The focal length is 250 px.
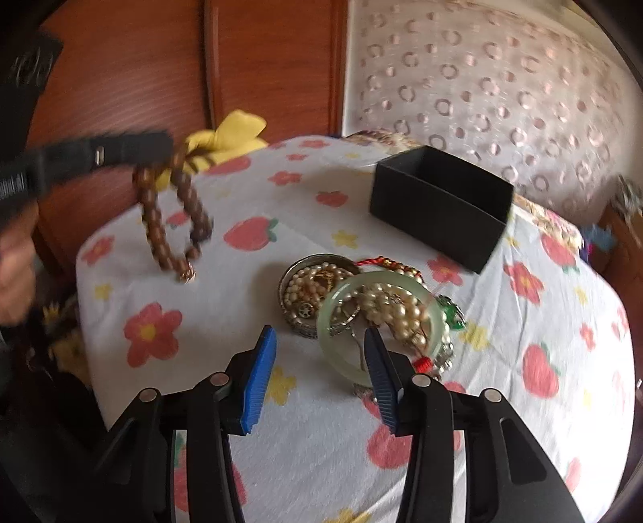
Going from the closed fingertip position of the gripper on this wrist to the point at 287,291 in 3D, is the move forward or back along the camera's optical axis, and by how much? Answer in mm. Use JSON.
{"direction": "forward", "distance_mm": 37}

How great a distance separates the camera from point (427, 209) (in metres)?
0.191

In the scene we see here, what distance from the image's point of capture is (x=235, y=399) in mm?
71

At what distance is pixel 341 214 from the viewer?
0.242 metres

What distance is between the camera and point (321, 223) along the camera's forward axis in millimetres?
232

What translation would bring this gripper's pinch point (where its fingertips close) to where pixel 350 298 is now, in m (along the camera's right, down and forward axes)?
(0.018, -0.020, 0.020)

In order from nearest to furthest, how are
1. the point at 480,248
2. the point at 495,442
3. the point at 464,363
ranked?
1. the point at 495,442
2. the point at 464,363
3. the point at 480,248

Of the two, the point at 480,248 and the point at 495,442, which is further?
the point at 480,248

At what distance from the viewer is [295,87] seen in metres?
0.864

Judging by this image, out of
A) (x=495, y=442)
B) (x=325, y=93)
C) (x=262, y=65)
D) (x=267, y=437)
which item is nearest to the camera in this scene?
(x=495, y=442)

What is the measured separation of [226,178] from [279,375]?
0.275 metres

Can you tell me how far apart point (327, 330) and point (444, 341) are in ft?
0.225

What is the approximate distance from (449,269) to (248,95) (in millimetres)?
921

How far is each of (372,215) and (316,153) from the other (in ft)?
0.624

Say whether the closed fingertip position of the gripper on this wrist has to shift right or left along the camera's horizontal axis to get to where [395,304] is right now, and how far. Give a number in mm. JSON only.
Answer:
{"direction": "right", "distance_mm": 42}

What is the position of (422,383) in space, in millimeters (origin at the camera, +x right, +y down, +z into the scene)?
(33, 36, 70)

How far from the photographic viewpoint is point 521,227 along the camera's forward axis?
0.827 feet

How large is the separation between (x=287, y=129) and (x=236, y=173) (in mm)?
829

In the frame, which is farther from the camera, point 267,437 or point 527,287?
point 527,287

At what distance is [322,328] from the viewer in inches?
5.34

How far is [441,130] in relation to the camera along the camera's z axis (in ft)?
5.150

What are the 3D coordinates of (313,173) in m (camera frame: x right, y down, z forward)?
(-0.009, -0.131, 0.313)

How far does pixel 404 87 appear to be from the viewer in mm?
1516

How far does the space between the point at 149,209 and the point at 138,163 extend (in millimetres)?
31

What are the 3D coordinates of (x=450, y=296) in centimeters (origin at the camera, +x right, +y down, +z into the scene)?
(10.1, 1.9, 17.3)

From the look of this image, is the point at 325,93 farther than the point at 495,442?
Yes

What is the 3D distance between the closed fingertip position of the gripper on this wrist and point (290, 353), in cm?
2.6
